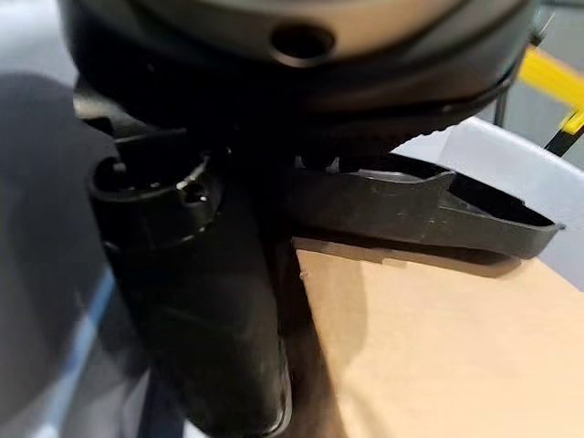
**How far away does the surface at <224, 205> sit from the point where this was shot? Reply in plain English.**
I'd say 2.5 inches.

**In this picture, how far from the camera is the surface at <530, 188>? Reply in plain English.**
Close to 11.8 inches.

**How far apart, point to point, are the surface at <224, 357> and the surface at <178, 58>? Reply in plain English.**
About 2.9 inches, straight-line.

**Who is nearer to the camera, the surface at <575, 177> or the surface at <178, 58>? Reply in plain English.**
The surface at <178, 58> is nearer the lens.

